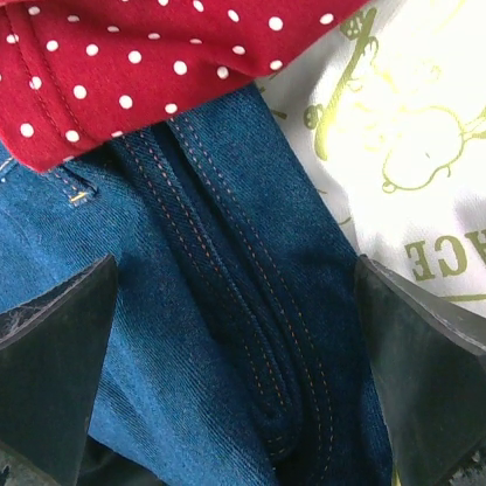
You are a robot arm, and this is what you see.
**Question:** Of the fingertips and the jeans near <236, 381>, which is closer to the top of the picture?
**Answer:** the fingertips

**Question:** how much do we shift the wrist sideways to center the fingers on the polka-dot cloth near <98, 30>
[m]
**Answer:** left 0.036 m

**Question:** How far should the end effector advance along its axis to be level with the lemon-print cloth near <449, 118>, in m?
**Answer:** 0.018 m

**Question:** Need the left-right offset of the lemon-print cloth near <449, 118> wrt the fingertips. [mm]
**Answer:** right 59 mm

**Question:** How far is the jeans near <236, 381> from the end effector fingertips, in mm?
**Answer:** 35 mm

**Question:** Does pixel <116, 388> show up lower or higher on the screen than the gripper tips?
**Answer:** lower

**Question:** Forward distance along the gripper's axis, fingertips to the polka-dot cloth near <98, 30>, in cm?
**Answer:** 3.3 cm

